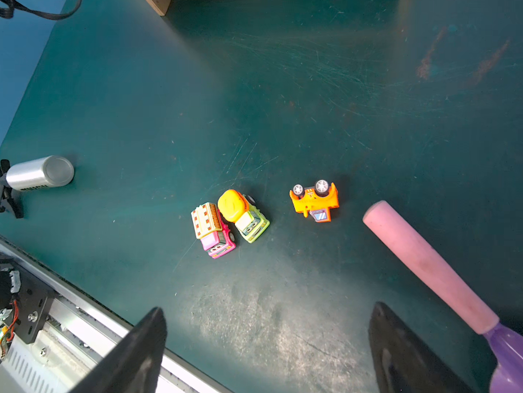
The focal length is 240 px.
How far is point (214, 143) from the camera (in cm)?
32.1
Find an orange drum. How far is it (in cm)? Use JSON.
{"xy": [242, 214], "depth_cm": 24.5}
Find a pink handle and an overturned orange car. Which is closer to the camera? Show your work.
Pink handle: pixel (431, 266), depth: about 18.1 cm
Overturned orange car: pixel (314, 201), depth: about 22.6 cm
Compare the depths: 18.1 < 22.6
Answer: pink handle
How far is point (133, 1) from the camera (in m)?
0.490
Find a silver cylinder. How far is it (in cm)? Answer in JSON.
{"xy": [38, 173], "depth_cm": 38.0}
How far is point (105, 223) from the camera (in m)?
0.361
